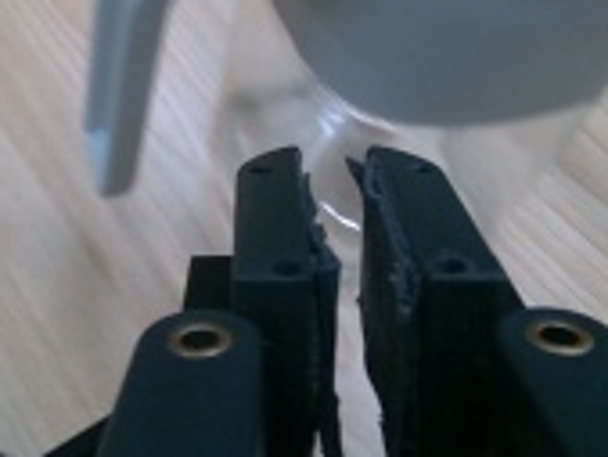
14 centimeters: is the spot at column 19, row 19 farther than that from the camera? -> yes
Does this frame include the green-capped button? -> no
Find out if the handle is farther than 20 centimeters from the camera
Write "can't see it" for anything that's not in the picture. -> no
